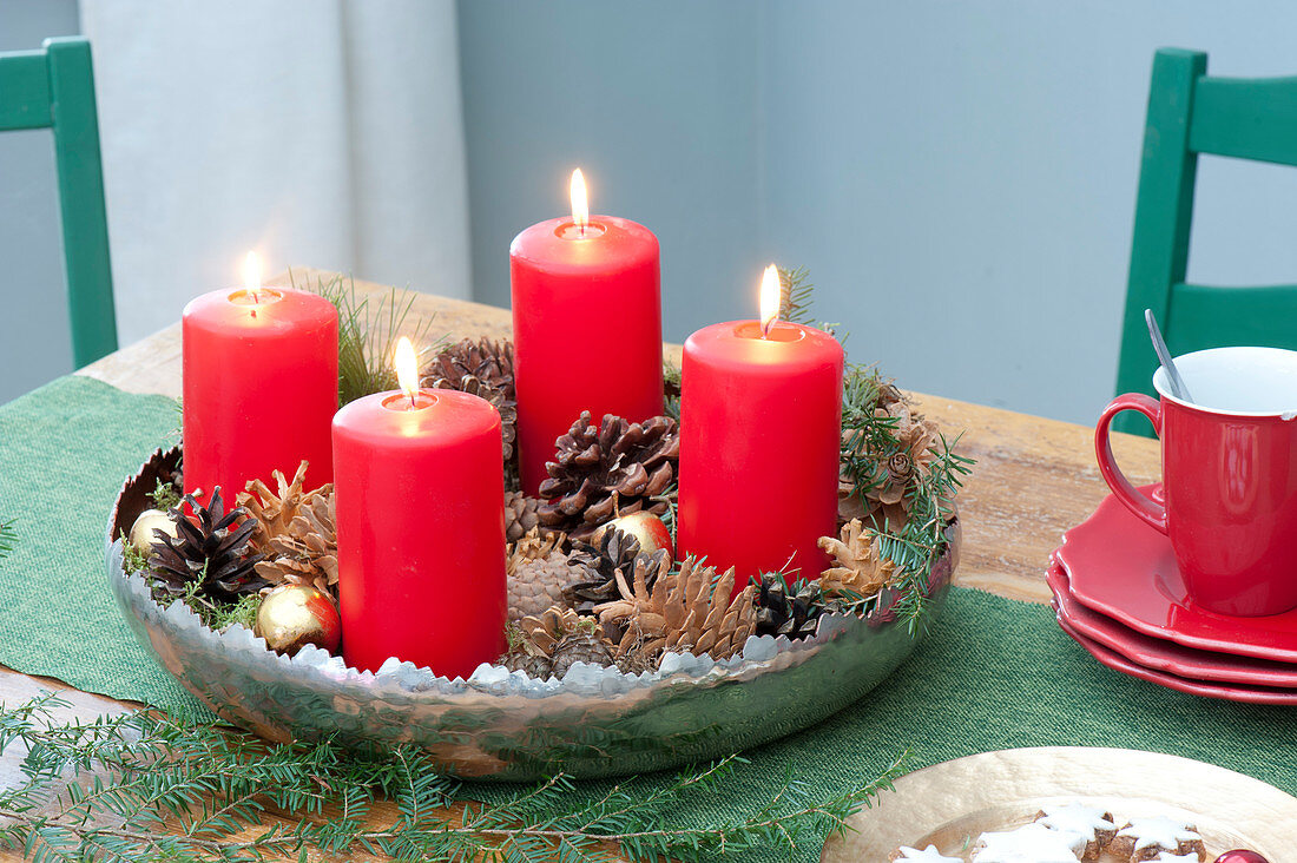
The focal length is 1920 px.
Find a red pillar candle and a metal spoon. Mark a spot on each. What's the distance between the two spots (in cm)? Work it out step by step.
Red pillar candle: pixel (419, 527), depth ~ 77.5 cm
Metal spoon: pixel (1166, 358), depth ~ 88.6 cm
Difference across the image ~ 34.0 cm
Depth difference = 88.6 - 77.5 = 11.1 cm
Straight-line distance = sqrt(difference across the image**2 + depth difference**2) = sqrt(34.0**2 + 11.1**2) = 35.8 cm
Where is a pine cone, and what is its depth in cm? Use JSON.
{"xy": [679, 610], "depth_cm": 77.7}
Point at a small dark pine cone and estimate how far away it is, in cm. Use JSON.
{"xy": [609, 473], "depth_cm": 90.1}
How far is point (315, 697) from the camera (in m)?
0.764
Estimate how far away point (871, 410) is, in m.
0.910
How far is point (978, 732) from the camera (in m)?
0.840
